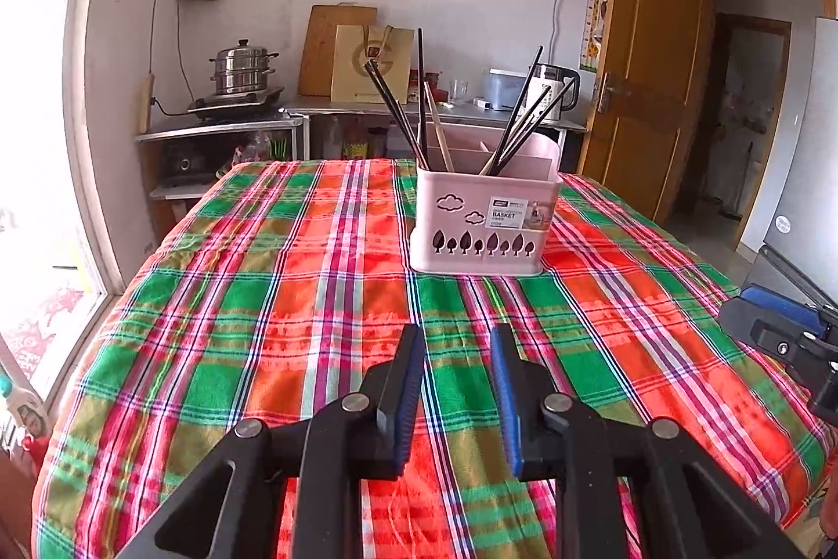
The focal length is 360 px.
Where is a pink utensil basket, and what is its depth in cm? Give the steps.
Position in the image: (475, 224)
Edge pixels: (417, 196), (554, 209)
Apparent size = √((554 − 417)² + (209 − 196)²) = 138 px
Real size ≈ 14.0 cm
Depth = focal length × real size ÷ apparent size = 360 × 14.0 ÷ 138 = 36.5 cm
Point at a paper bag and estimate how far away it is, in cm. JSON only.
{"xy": [359, 43], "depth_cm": 119.0}
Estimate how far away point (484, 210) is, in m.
0.353
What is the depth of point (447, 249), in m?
0.371
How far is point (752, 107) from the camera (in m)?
2.648
